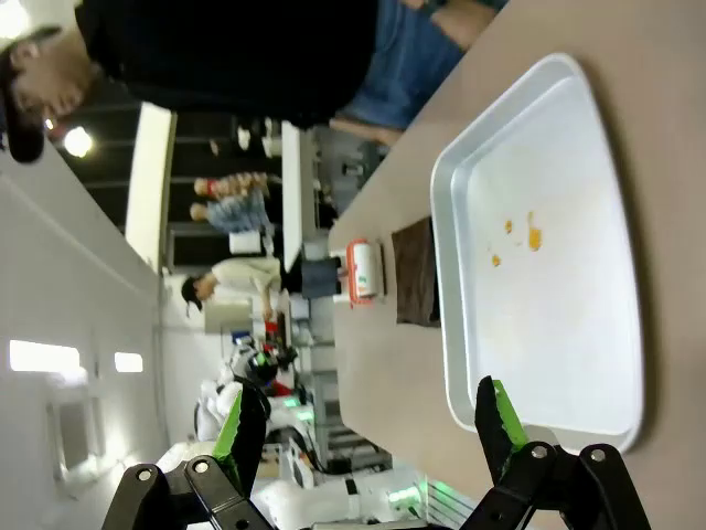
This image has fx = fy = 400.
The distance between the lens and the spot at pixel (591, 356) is 31 cm.
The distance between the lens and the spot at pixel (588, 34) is 28 cm.
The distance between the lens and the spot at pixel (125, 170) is 492 cm.
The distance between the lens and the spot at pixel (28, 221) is 200 cm.
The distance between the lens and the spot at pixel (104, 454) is 278 cm.
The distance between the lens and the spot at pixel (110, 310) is 358 cm.
